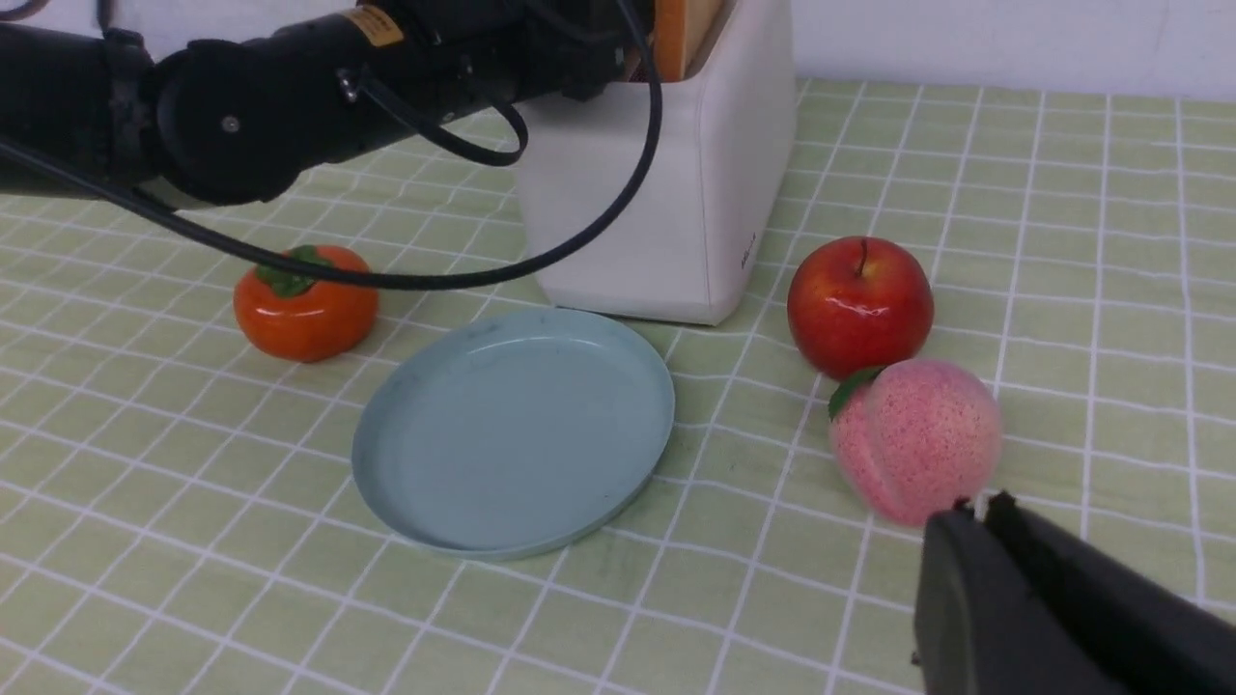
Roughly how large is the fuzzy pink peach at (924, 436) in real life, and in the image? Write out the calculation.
Physical span ≈ 7.8 cm
Endpoints: (854, 488), (988, 390)
Span in the image = √((988 - 854)² + (488 - 390)²) = 166 px
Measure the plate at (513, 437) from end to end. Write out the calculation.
Physical span ≈ 18.9 cm
Endpoints: (353, 475), (674, 397)
Span in the image = √((674 - 353)² + (475 - 397)²) = 330 px
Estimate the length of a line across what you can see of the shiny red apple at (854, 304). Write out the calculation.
Physical span ≈ 7.9 cm
Endpoints: (789, 326), (928, 280)
Span in the image = √((928 - 789)² + (326 - 280)²) = 146 px
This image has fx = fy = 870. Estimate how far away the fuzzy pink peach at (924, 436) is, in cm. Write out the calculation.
Distance from the camera = focal length · physical span / span in the image = 870 · 7.8 / 166 = 40.9 cm
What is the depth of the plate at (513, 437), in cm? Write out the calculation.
Distance from the camera = focal length · physical span / span in the image = 870 · 18.9 / 330 = 49.8 cm
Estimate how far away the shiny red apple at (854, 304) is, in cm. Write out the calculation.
Distance from the camera = focal length · physical span / span in the image = 870 · 7.9 / 146 = 47.1 cm
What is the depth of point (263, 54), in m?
0.338
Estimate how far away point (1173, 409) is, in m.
0.475
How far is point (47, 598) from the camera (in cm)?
49.0
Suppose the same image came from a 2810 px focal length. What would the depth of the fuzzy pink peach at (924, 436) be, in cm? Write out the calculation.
Distance from the camera = focal length · physical span / span in the image = 2810 · 7.8 / 166 = 132.0 cm
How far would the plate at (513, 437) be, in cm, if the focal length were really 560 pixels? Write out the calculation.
Distance from the camera = focal length · physical span / span in the image = 560 · 18.9 / 330 = 32.1 cm
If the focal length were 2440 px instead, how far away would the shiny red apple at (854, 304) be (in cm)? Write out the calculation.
Distance from the camera = focal length · physical span / span in the image = 2440 · 7.9 / 146 = 132.0 cm
